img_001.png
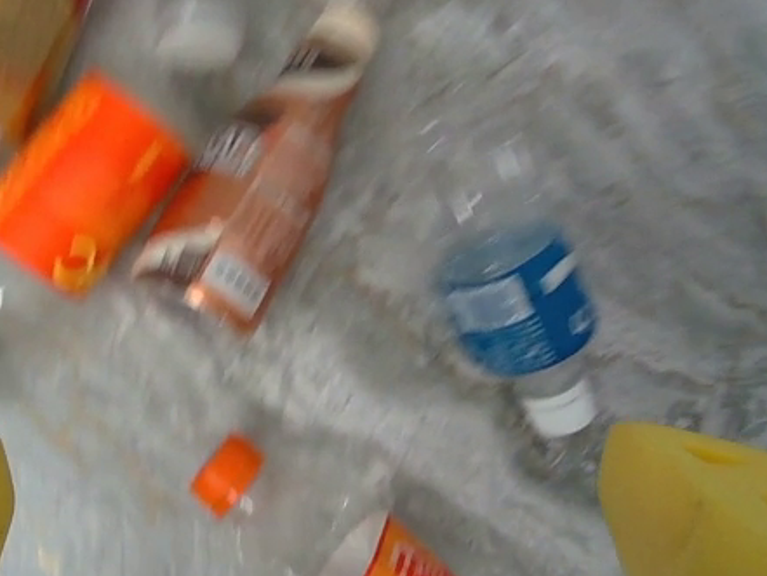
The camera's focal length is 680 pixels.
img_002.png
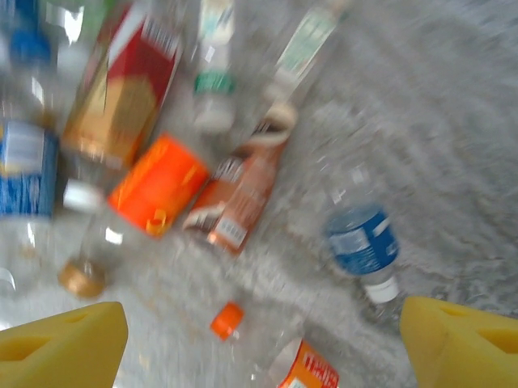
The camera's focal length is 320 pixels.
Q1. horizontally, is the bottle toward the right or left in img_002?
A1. right

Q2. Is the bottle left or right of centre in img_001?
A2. right

